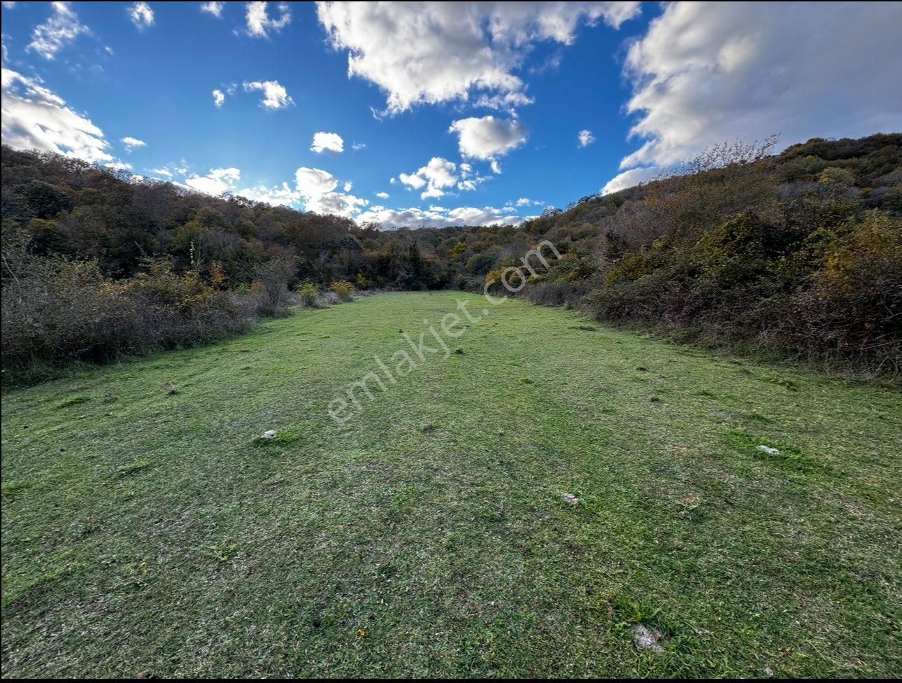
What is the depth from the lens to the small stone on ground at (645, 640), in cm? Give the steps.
Edges: (632, 634), (664, 649)
Actual span across the line of sight ≈ 15.7 cm
Span in the image = √((664 - 632)² + (649 - 634)²) = 35 px
Focal length ≈ 320 px
Distance = focal length × actual span / span in the image = 320 × 15.7 / 35 = 143.5 cm
